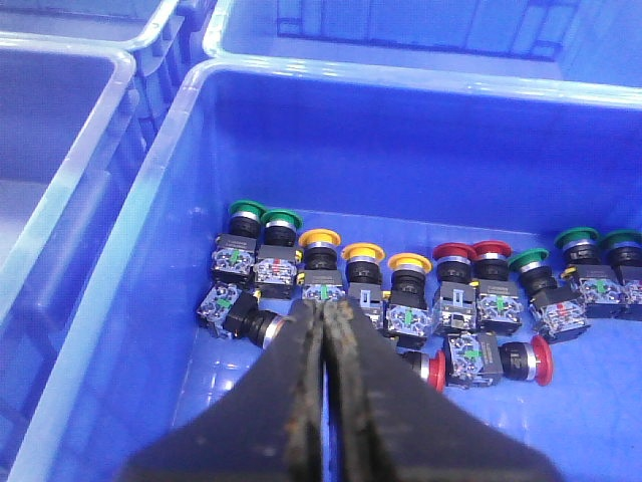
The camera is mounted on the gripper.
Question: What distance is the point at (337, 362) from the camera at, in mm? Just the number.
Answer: 92

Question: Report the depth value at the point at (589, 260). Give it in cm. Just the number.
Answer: 43.8

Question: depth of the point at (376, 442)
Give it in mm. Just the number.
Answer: 62

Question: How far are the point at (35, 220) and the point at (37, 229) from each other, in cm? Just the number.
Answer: 0.7

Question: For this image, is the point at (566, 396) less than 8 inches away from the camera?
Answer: No.

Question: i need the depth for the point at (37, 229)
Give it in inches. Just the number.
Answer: 10.7

